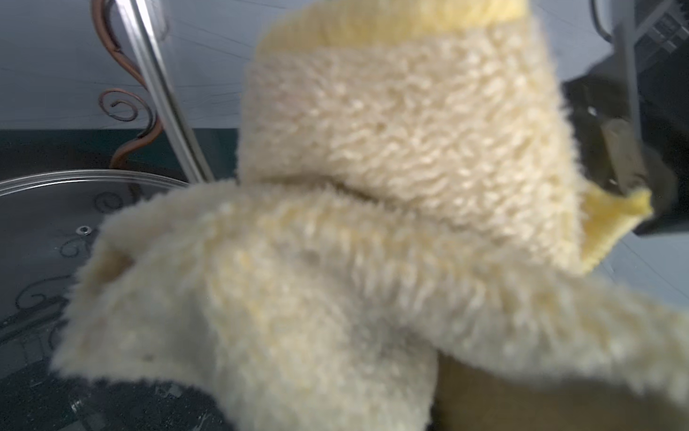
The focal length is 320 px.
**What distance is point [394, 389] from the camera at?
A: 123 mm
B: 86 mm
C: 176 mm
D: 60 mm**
D

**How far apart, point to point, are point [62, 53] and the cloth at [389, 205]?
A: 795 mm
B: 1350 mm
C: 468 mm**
C

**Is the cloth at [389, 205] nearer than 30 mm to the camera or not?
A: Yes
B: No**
B

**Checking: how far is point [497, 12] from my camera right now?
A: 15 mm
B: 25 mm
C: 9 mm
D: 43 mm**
D

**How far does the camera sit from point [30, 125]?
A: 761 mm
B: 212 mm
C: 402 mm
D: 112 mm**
C

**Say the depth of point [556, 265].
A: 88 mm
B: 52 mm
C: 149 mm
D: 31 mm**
B

